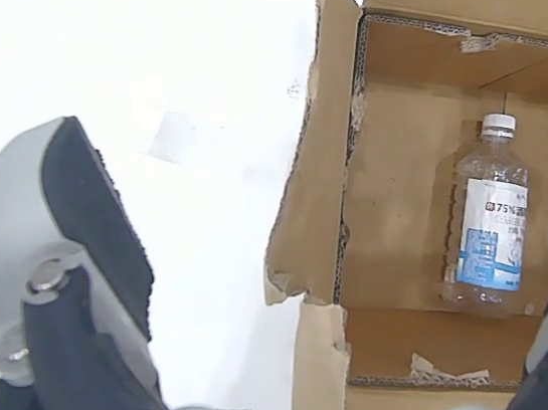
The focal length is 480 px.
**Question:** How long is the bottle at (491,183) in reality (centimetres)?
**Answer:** Somewhere around 17.7 cm.

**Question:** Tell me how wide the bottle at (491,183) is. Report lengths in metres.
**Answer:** Maybe 0.065 m.

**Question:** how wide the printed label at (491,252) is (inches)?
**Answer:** 2.1 in or so.

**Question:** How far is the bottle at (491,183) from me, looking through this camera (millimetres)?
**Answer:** Roughly 420 mm.

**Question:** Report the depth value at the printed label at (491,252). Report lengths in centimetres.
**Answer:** About 40.9 cm.

